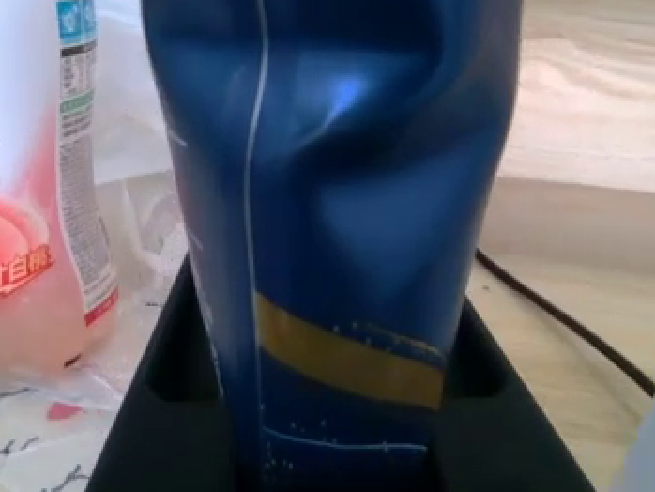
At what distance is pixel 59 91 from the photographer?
0.666ft

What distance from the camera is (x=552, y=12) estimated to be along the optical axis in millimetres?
434

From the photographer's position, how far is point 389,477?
7.2 centimetres

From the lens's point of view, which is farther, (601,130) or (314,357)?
(601,130)

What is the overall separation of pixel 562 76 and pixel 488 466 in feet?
1.428

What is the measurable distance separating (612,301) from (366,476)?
320 mm

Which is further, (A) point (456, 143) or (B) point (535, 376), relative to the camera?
(B) point (535, 376)

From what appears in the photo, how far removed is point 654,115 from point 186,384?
0.464 m

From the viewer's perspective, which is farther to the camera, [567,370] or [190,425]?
[567,370]

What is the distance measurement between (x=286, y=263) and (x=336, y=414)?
2.0 cm

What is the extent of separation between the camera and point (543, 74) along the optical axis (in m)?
0.456

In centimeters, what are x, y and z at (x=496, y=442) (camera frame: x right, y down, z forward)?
(2.0, 2.4, 7.7)

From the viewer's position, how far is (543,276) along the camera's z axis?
0.370 m

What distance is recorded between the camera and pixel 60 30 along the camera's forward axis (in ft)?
0.639

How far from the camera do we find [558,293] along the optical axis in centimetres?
35.5

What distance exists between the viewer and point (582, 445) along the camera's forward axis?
0.252m

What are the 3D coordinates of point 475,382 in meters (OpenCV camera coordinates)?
(0.021, 0.019, 0.090)

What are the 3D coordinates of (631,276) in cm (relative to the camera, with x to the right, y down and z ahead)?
(17.5, 1.8, 37.8)

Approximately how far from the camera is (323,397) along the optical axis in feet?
0.210

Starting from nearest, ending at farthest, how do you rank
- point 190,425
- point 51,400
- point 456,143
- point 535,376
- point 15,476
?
1. point 456,143
2. point 190,425
3. point 15,476
4. point 51,400
5. point 535,376

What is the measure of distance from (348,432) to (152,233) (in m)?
0.285

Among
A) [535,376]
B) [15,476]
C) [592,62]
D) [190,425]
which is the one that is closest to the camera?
[190,425]

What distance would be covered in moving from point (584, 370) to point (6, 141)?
0.265 m
